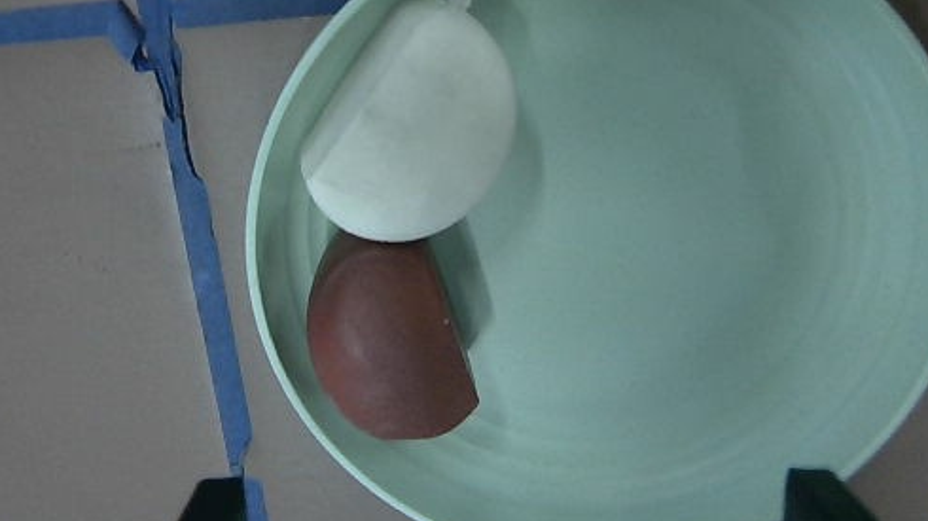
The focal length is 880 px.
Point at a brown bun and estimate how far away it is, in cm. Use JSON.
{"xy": [389, 341], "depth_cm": 23.7}
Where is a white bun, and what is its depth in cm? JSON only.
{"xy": [410, 133], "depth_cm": 22.0}
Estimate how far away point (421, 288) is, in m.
0.237
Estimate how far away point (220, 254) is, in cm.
28.0
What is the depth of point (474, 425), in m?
0.282
